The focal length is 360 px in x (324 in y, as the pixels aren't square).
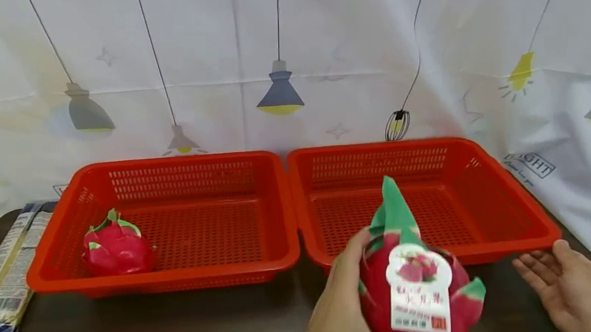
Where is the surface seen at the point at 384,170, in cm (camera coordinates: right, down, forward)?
(16.6, 1.0, 68.5)

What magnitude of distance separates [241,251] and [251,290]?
2.99 inches

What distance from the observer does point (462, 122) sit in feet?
2.169

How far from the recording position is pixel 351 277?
263mm

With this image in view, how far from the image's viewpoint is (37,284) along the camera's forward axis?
16.58 inches

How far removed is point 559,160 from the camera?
0.670 meters

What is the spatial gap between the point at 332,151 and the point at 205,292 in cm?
33.1

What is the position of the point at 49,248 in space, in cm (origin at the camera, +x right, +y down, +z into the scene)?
(-34.6, 12.8, 48.1)

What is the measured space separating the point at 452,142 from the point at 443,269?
44.8cm

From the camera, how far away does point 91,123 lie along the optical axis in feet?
1.872

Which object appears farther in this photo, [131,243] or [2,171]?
[2,171]

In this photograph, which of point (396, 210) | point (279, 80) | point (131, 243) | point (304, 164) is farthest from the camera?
point (304, 164)

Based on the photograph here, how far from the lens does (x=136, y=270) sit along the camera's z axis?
48.5 cm

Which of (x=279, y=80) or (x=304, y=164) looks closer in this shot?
(x=279, y=80)

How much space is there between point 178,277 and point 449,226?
0.456m

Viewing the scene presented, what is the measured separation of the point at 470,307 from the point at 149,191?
1.882 ft

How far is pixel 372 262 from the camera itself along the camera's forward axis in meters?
0.293

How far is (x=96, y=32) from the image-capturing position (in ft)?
1.548

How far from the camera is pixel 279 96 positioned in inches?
22.41

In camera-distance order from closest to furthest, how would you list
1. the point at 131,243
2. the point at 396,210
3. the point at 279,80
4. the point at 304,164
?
the point at 396,210
the point at 131,243
the point at 279,80
the point at 304,164

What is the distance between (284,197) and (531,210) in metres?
0.353

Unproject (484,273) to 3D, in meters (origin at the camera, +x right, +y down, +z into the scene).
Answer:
(0.297, 0.189, 0.574)

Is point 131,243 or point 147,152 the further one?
point 147,152
